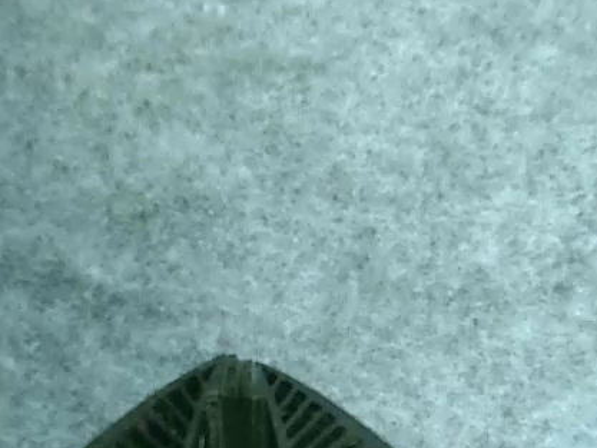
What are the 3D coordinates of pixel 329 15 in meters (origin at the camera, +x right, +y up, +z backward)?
(0.006, 0.043, -0.134)

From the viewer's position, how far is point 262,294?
0.418 feet

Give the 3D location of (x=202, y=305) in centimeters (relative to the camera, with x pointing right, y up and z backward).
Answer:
(-1.9, -1.6, -12.5)

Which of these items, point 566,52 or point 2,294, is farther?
point 566,52

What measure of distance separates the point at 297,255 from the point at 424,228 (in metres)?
0.027

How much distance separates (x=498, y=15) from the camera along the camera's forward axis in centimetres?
13.9

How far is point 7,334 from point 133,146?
0.043 m

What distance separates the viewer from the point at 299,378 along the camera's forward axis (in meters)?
0.126

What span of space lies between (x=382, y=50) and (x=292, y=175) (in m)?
0.032

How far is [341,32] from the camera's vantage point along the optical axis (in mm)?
134

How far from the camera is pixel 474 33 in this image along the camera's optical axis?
0.138 meters

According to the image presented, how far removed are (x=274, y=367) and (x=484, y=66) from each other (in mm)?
76

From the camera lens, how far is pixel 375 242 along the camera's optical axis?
0.131 metres

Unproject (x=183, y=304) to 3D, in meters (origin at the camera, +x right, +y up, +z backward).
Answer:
(-0.022, -0.016, -0.125)

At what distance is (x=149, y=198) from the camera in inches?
4.95

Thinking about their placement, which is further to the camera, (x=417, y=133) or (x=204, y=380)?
(x=417, y=133)

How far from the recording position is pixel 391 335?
0.427 ft

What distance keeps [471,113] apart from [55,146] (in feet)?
0.276

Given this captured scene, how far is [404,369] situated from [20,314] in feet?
0.247

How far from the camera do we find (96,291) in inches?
4.83
